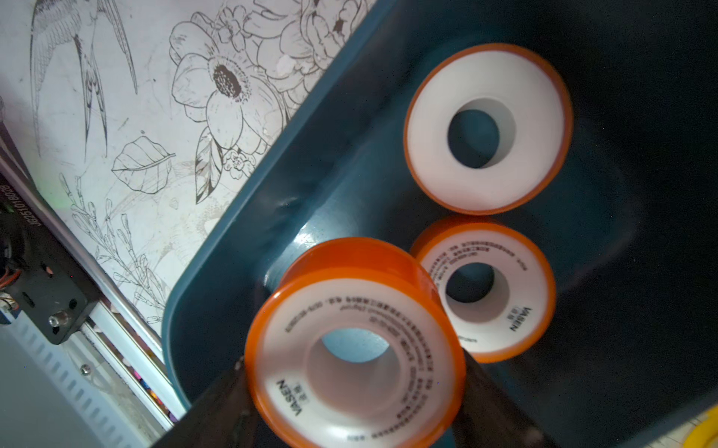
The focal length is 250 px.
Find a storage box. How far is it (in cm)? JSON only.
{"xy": [240, 217], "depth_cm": 10.6}
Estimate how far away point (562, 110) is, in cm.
11.2
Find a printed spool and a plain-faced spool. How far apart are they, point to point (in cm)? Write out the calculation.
Printed spool: at (521, 298), depth ~ 12.4 cm
Plain-faced spool: at (430, 132), depth ~ 12.2 cm
Gap across the image ~ 8.8 cm
Depth gap = 12.4 - 12.2 = 0.2 cm
Total distance = sqrt(gap across the image**2 + depth gap**2) = sqrt(8.8**2 + 0.2**2) = 8.8 cm
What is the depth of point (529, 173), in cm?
11.7
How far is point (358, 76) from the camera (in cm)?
10.0
